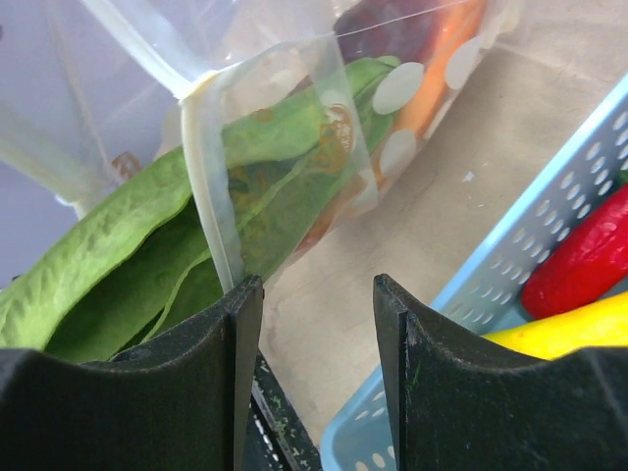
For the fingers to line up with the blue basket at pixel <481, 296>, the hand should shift 8.1 cm to the right.
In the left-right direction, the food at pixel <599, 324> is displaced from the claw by 12.4 cm to the right.
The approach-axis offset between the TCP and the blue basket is 1.6 cm.
